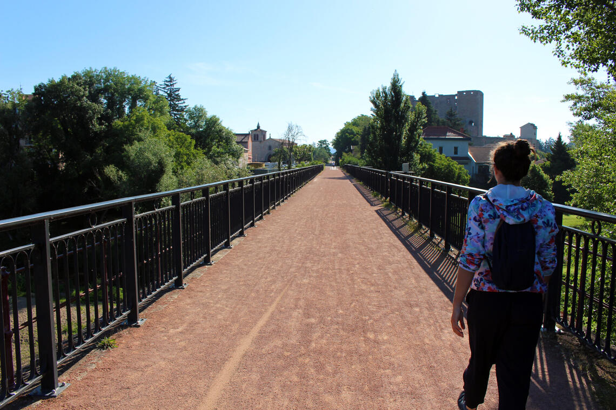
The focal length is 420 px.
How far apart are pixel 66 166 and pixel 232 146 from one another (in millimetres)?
23657

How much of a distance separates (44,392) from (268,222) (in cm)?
793

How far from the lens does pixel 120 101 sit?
4622 cm

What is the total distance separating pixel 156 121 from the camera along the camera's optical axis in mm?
46156

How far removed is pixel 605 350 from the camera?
10.1ft

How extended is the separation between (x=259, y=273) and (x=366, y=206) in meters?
9.05

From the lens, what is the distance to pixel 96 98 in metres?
44.9

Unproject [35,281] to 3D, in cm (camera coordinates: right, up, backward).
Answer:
(-180, -50, -277)

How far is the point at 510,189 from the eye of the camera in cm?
213

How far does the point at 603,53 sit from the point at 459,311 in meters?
16.5

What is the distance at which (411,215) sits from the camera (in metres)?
10.3

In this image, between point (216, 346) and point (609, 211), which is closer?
point (216, 346)

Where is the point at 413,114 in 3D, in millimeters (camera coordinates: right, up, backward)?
(9087, 7786, -36125)

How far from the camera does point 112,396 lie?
8.98 ft

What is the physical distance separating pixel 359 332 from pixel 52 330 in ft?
7.85

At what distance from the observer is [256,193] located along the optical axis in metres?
10.6

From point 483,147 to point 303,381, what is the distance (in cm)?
8387

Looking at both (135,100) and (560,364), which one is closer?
(560,364)

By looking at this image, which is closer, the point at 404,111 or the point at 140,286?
the point at 140,286

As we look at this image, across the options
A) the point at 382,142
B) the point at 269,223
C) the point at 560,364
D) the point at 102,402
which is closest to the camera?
the point at 102,402

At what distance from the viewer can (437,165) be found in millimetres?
48625

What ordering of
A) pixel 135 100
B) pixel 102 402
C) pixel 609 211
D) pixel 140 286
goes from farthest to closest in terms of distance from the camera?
pixel 135 100 > pixel 609 211 > pixel 140 286 > pixel 102 402

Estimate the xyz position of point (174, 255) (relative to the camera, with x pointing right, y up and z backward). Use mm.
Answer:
(-1611, -615, -5059)
